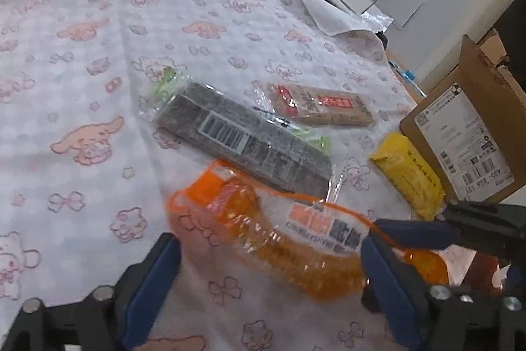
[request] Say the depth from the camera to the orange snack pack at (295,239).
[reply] 152 millimeters
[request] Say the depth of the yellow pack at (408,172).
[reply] 250 millimeters
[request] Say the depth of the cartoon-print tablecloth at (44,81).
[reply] 147 millimeters
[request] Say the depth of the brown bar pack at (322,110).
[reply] 252 millimeters
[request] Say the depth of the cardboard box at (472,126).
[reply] 247 millimeters
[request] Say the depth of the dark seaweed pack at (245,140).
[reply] 180 millimeters
